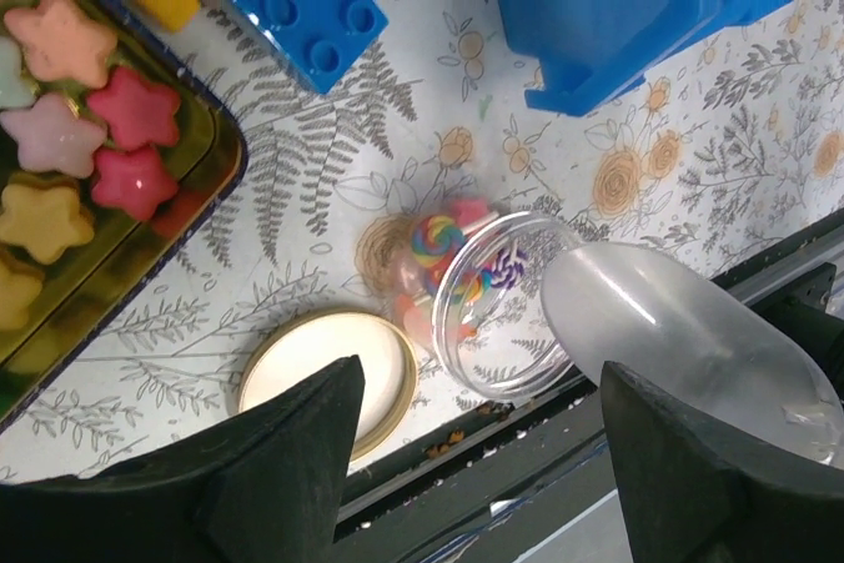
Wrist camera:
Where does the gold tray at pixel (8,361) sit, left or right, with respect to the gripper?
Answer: left
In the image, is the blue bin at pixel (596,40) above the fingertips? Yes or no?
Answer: yes
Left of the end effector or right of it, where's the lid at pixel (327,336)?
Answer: left
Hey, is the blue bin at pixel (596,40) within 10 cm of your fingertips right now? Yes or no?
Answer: no
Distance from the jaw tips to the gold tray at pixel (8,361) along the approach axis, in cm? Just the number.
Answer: 1.7
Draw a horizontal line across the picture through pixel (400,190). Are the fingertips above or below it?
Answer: below
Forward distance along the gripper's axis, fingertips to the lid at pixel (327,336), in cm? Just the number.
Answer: 6.5
